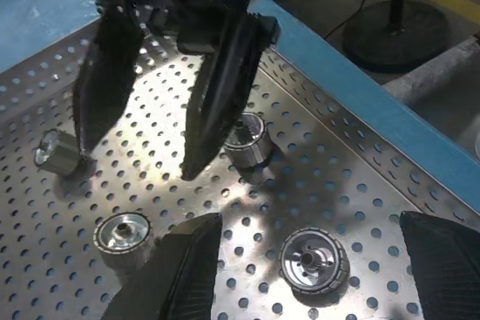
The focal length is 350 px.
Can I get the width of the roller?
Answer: 38 mm.
